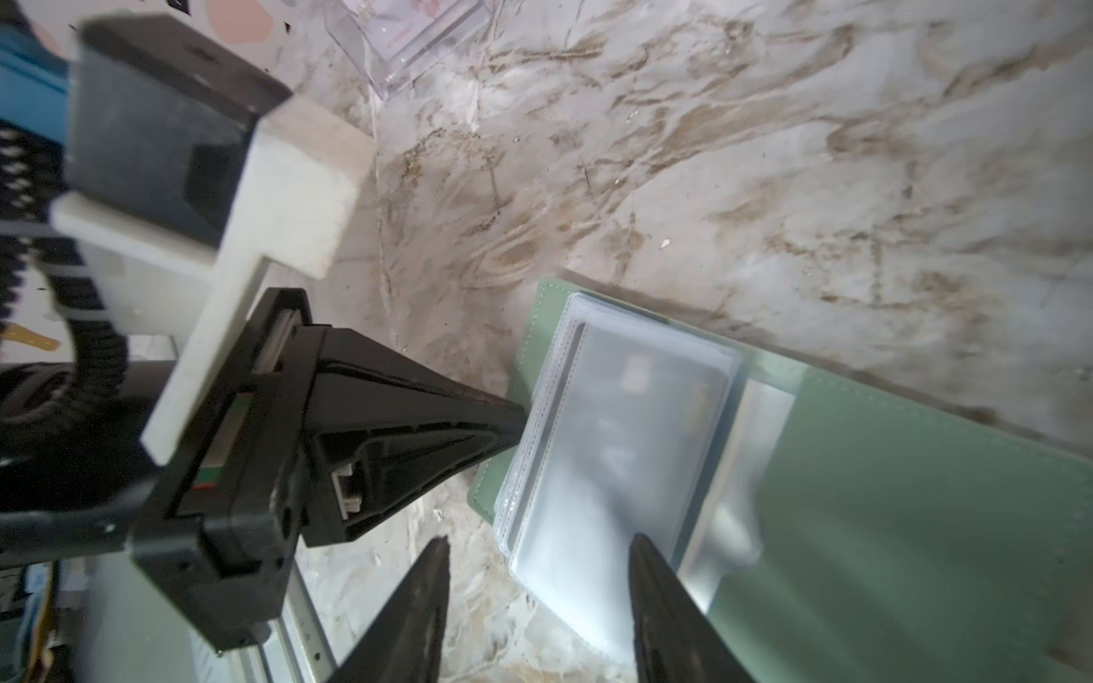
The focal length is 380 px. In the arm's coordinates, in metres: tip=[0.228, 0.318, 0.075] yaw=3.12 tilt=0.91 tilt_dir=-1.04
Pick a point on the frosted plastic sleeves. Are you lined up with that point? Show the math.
Frosted plastic sleeves: at (621, 461)
Spot straight below the gripper: (604, 528)
Error right in the picture ≈ 0.008 m
Error up in the picture ≈ 0.019 m
Picture right, in the arm's axes = (cos(yaw), sin(yaw)) = (cos(3.12), sin(3.12)) = (-1.000, 0.022)
Picture up, in the arm's axes = (-sin(yaw), cos(yaw)) = (-0.022, -1.000)
Move = error right × picture right + error up × picture up = 0.008 × (-1.000, 0.022) + 0.019 × (-0.022, -1.000) = (-0.008, -0.019) m
New position = tip + move = (0.228, 0.318) + (-0.008, -0.019) = (0.220, 0.299) m
Length of the move = √((-0.008)² + (-0.019)²) = 0.021 m
Lined up (within 0.02 m)? 0.021 ≥ 0.02, so no
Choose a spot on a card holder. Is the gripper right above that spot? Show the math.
Card holder: at (887, 502)
Spot straight below the gripper: (604, 528)
Error right in the picture ≈ 0.075 m
Error up in the picture ≈ 0.011 m
Picture right, in the arm's axes = (cos(yaw), sin(yaw)) = (cos(3.12), sin(3.12)) = (-1.000, 0.022)
Picture up, in the arm's axes = (-sin(yaw), cos(yaw)) = (-0.022, -1.000)
Move = error right × picture right + error up × picture up = 0.075 × (-1.000, 0.022) + 0.011 × (-0.022, -1.000) = (-0.075, -0.009) m
New position = tip + move = (0.228, 0.318) + (-0.075, -0.009) = (0.153, 0.309) m
Length of the move = √((-0.075)² + (-0.009)²) = 0.076 m
Lined up (within 0.02 m)? 0.076 ≥ 0.02, so no
